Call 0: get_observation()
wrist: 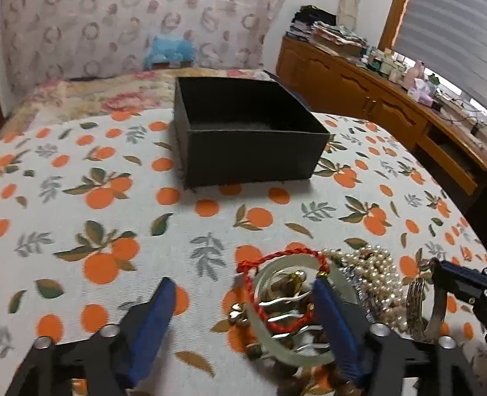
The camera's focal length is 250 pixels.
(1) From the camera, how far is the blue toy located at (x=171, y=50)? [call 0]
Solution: Approximately 1.65 m.
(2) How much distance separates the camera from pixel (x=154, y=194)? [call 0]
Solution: Approximately 0.20 m.
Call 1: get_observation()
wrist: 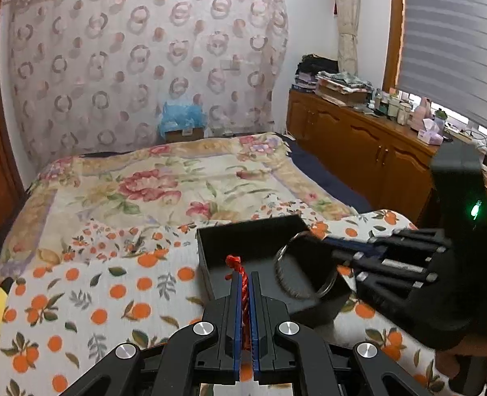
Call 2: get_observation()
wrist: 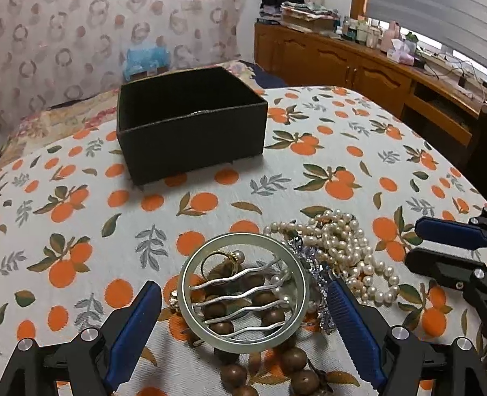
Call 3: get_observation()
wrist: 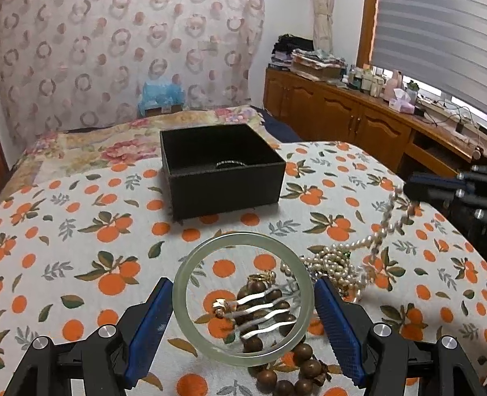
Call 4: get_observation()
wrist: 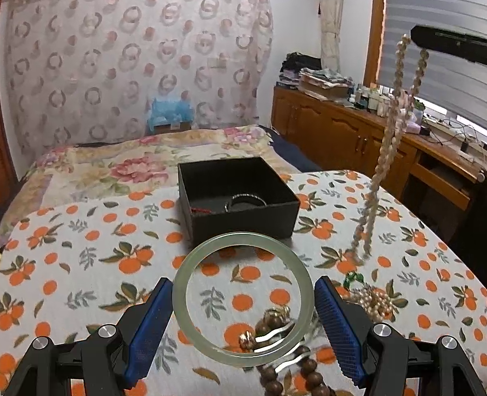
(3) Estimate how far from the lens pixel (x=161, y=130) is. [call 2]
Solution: Approximately 0.18 m.
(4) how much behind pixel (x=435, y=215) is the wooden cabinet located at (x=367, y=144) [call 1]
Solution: Approximately 0.25 m.
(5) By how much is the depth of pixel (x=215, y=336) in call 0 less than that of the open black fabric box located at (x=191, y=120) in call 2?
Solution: 0.06 m.
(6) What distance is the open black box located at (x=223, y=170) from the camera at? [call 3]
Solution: Approximately 0.25 m.
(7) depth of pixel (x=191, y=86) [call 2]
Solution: Approximately 0.28 m.
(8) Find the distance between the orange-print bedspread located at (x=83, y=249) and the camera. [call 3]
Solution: Approximately 0.22 m.
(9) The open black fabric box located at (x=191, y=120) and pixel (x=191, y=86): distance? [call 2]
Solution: Approximately 0.12 m.
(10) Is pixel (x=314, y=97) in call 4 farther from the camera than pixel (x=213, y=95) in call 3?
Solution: No.
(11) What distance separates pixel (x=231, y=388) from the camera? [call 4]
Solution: Approximately 0.16 m.
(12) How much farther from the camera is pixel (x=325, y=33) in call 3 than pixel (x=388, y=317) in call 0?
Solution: 1.61 m.
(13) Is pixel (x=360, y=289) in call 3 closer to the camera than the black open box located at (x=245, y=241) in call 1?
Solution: Yes.
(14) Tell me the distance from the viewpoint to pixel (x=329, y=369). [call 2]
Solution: Approximately 0.11 m.
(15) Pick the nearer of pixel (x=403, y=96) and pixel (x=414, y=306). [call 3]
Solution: Pixel (x=414, y=306).
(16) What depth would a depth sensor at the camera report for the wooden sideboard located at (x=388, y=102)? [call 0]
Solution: Approximately 1.20 m.
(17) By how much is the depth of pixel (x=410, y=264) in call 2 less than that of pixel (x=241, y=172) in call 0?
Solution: 0.09 m.
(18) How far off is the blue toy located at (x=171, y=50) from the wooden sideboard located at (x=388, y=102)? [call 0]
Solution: Approximately 1.58 m.
